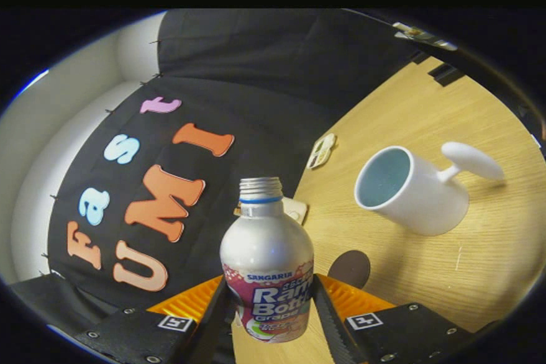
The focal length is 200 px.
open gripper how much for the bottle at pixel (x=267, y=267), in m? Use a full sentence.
The bottle at pixel (x=267, y=267) is roughly 0.054 m across.

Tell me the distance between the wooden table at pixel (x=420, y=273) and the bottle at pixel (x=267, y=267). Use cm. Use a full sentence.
The distance from the wooden table at pixel (x=420, y=273) to the bottle at pixel (x=267, y=267) is 15.2 cm.

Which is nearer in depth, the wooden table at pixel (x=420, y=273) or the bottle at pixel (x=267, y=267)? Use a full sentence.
The wooden table at pixel (x=420, y=273) and the bottle at pixel (x=267, y=267) differ in depth, and the closer of them is the bottle.

